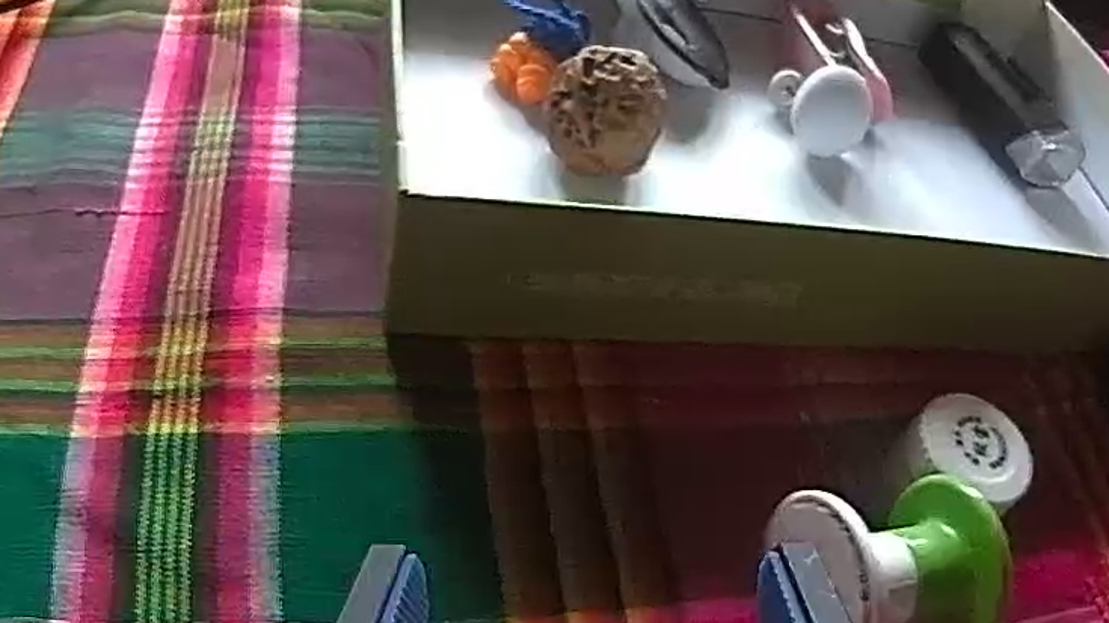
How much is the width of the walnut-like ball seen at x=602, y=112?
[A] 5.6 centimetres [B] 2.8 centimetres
[B]
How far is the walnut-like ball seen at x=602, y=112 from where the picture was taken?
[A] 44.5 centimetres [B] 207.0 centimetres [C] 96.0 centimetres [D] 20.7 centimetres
[D]
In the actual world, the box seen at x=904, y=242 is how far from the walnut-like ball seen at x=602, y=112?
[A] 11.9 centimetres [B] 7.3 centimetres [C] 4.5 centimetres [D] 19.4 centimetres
[B]
